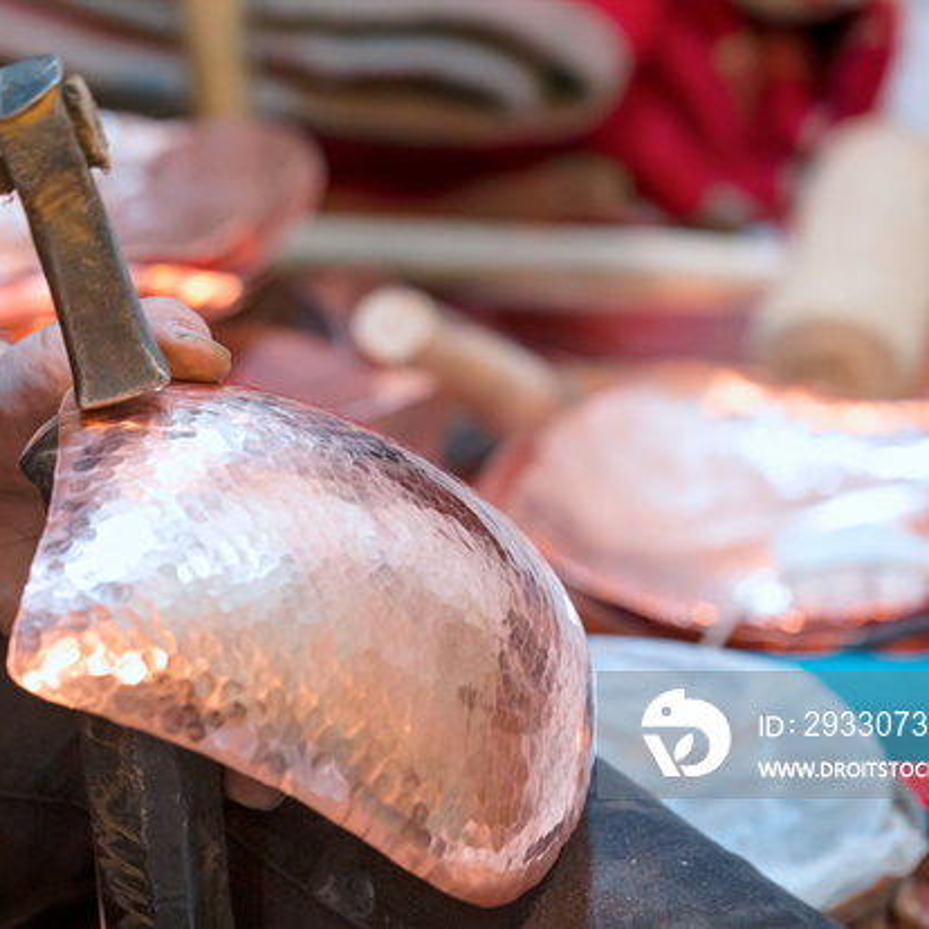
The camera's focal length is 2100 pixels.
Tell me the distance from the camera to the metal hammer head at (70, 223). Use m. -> Roughly 0.655 m from the viewpoint.
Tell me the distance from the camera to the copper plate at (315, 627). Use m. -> Roughly 0.615 m from the viewpoint.
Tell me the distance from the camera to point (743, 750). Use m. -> Roughly 0.988 m from the viewpoint.
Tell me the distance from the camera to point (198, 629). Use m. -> Roughly 0.600 m from the viewpoint.
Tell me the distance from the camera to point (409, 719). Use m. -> Roughly 0.618 m from the viewpoint.
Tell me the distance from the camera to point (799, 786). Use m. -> Roughly 0.976 m from the viewpoint.
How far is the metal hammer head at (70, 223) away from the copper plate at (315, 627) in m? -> Roughly 0.150 m.
